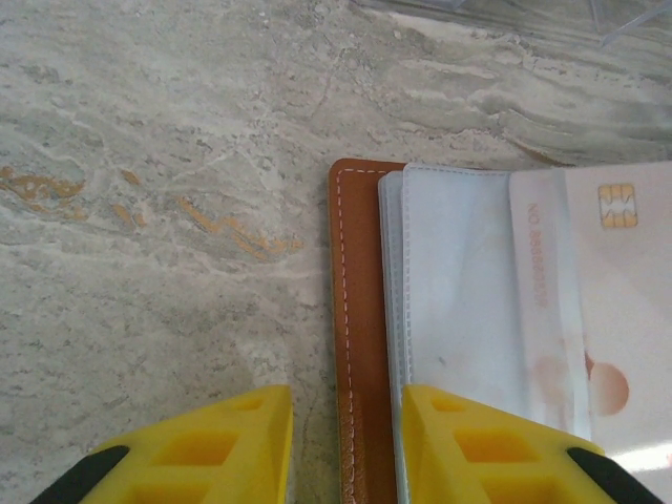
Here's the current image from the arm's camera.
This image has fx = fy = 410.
From this vantage point, how far off is the point at [572, 77]? -> 14.2 centimetres, roughly.
Now find how far the card holder at [362, 315] is from the point at [572, 77]. -> 11.4 centimetres
Looking at this photo, what's the depth of the point at [611, 20]? -> Approximately 15.1 centimetres.
How far from the point at [311, 404] is the point at [611, 20]? -> ~17.1 centimetres
How far are the point at [363, 59] and the point at [162, 104] from each other? -> It's about 5.9 centimetres.
Work out how far the point at [271, 202] is from the camera's viewpoint. -> I'd say 10.8 centimetres.
Camera distance of the card holder at [362, 315]? -> It's 10.4 centimetres away.
Along the optical axis, what's the offset from the point at [465, 366] to the point at [363, 59]? -> 2.3 centimetres.
